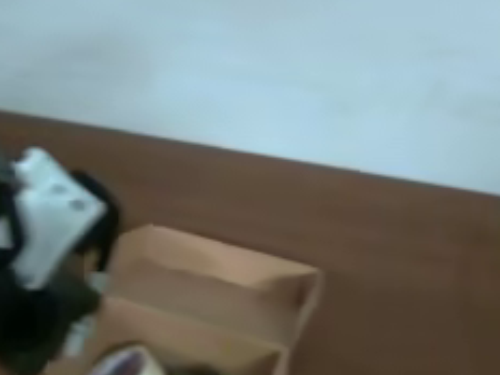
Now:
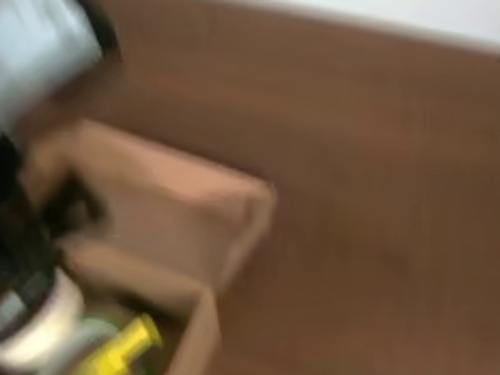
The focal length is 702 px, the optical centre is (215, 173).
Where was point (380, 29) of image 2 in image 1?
[337, 171]
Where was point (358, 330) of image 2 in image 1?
out of view
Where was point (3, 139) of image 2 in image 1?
moved
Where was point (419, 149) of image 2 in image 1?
[378, 275]
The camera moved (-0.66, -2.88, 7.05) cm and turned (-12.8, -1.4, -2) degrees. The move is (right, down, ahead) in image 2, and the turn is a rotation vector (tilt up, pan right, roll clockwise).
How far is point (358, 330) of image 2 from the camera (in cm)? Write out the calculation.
In image 1: out of view, so can't triangulate
Estimated depth ≈ 59.4 cm
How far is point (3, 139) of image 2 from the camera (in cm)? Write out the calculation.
In image 1: it moved, so can't triangulate
Estimated depth ≈ 31.0 cm
